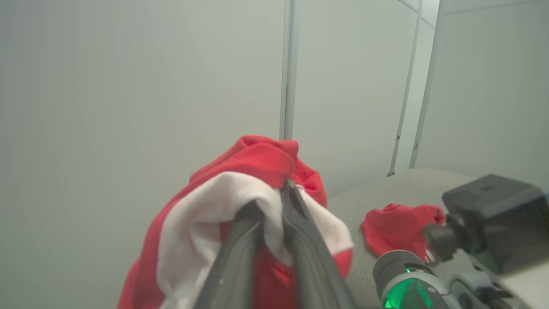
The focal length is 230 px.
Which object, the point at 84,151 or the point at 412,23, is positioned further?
the point at 412,23

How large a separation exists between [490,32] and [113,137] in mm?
1567

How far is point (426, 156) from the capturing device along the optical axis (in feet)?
4.27

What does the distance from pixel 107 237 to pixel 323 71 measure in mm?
926

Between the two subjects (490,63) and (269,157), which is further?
(490,63)

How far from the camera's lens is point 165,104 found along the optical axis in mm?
592

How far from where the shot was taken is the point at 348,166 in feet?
4.13

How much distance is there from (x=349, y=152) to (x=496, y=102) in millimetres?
712

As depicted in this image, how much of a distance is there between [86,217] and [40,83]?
30.8cm

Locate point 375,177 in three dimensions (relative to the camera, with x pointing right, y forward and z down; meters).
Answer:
(0.667, 1.497, 0.156)

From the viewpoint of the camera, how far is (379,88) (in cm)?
125.4

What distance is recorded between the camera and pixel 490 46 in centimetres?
100.8

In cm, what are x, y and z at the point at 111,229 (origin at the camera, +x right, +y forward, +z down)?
(-41.9, 57.3, 19.3)

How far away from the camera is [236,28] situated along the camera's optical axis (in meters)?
0.66

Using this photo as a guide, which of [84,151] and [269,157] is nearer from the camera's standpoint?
[269,157]

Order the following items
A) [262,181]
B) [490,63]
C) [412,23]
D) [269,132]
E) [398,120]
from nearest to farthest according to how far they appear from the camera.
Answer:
[262,181], [269,132], [490,63], [412,23], [398,120]

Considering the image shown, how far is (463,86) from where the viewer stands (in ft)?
3.67

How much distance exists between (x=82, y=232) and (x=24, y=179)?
0.17 m

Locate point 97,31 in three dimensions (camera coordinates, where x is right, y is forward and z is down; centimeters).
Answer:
(-37.5, 46.4, -26.1)

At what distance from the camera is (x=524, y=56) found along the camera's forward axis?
36.05 inches

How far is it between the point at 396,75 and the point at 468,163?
2.028ft

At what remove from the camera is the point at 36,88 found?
0.42m

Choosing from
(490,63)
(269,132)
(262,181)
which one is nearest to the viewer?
(262,181)
